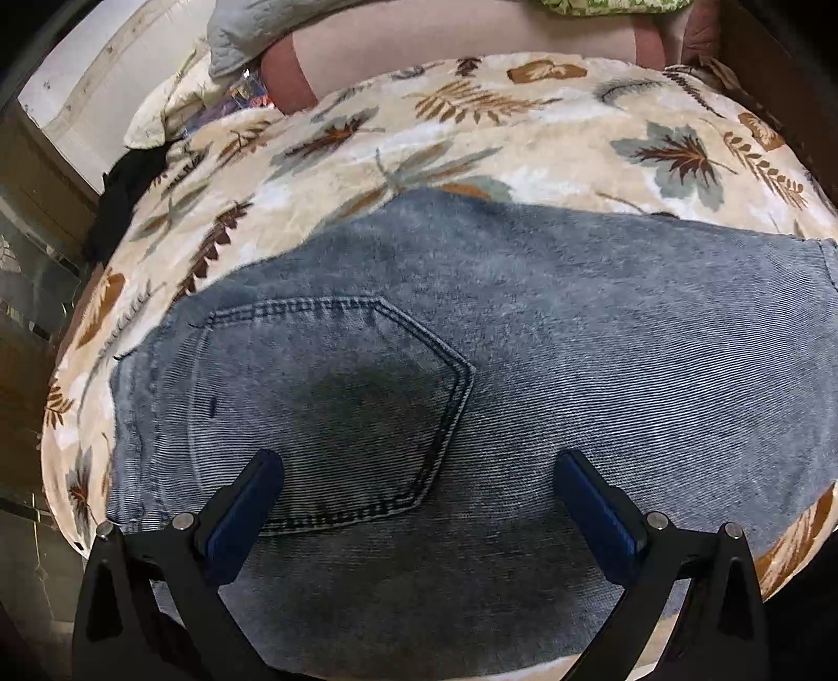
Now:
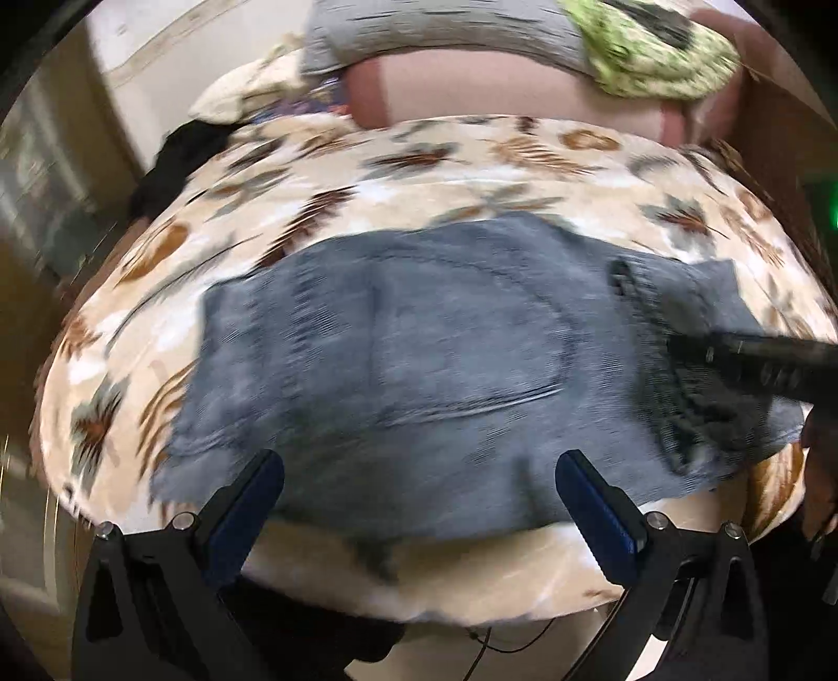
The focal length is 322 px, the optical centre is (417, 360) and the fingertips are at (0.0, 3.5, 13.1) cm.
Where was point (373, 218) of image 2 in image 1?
[263, 234]
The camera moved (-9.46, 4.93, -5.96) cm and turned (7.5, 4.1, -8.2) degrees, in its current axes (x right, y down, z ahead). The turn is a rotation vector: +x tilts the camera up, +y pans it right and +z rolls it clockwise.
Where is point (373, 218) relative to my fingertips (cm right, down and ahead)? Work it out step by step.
In image 1: (263, 234)
Lens distortion: too large to triangulate
Depth by eye ≈ 31.0 cm
Right of the camera ≈ -4.6 cm
Down from the camera ≈ -14.8 cm
Offset = (right, down, depth) − fingertips = (-4.6, -14.8, 31.0) − (0.0, 3.5, 13.1) = (-4.6, -18.3, 17.9) cm
Between the fingers? no
